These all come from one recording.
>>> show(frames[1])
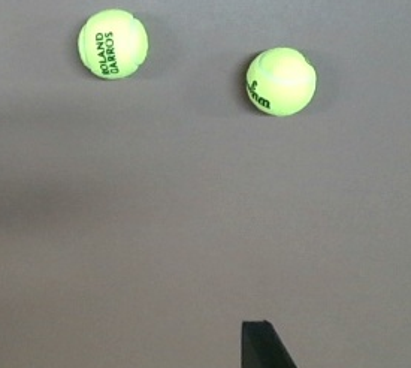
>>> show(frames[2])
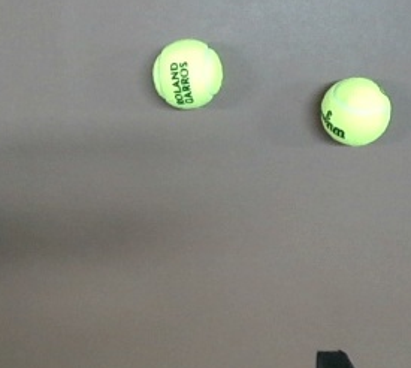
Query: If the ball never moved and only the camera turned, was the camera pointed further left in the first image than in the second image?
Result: No
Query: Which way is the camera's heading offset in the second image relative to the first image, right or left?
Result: Left
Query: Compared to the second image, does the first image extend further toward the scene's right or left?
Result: Right
